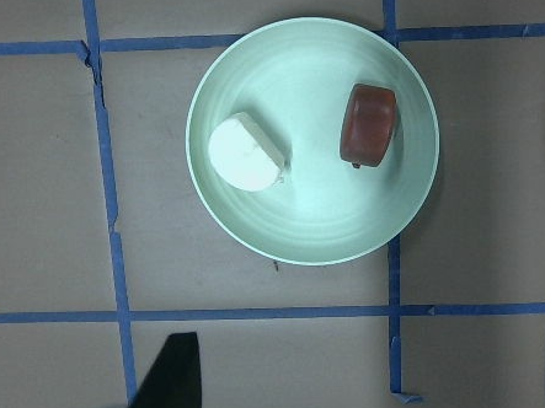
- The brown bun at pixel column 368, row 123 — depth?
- 427mm
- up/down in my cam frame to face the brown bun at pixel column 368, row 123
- up
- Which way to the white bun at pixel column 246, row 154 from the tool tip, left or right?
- left
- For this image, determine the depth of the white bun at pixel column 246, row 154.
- 436mm
